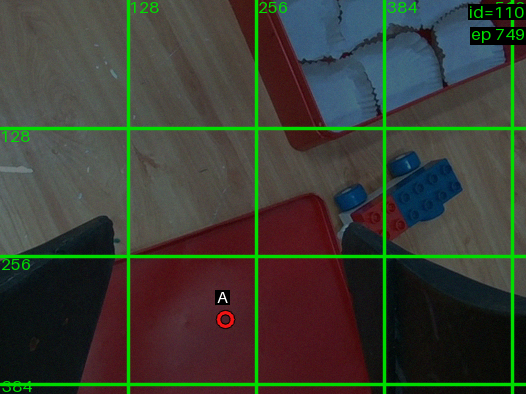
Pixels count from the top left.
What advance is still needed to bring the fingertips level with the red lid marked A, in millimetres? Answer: 34 mm
